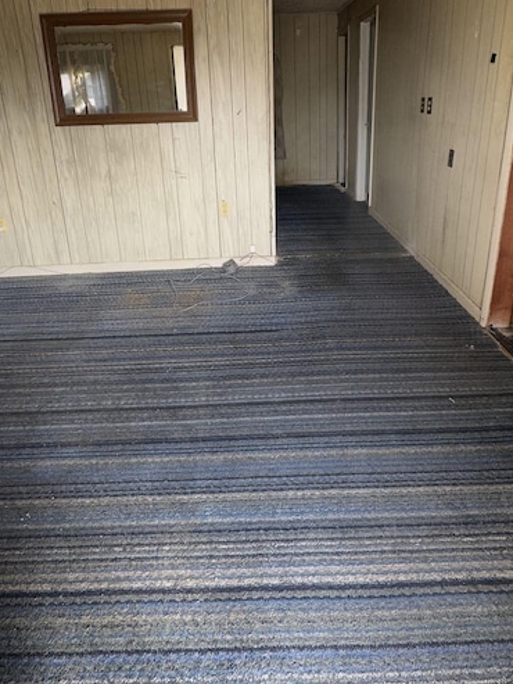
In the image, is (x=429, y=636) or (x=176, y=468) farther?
(x=176, y=468)

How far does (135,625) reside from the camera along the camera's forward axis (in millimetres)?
1456

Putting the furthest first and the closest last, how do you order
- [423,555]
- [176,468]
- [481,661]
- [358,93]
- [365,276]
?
[358,93]
[365,276]
[176,468]
[423,555]
[481,661]

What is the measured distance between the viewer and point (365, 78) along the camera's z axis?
16.7ft

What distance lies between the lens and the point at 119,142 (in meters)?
3.38

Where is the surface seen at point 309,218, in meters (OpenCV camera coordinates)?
(0.56, -1.35, 5.04)

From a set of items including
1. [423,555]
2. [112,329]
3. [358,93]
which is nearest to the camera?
[423,555]

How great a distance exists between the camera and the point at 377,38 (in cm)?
428

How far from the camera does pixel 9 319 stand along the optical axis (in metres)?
3.13

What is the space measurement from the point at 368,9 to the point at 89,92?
3.15 m

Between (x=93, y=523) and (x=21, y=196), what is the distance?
9.10 feet

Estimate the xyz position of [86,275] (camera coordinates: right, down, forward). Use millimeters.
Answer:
(-1367, -562, 3808)

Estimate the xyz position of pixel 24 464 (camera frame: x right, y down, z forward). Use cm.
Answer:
(-92, 45, 199)

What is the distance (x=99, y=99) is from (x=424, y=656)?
351cm

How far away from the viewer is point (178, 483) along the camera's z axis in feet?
6.20

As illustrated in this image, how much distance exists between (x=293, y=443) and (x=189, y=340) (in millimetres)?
1018

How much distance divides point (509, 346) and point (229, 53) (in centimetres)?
260

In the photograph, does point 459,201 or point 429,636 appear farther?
point 459,201

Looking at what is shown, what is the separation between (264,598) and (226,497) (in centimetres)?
38

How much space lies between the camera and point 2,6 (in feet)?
9.56

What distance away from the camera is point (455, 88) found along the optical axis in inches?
115

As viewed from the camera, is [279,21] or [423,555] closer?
[423,555]

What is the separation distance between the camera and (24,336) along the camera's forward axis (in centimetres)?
293
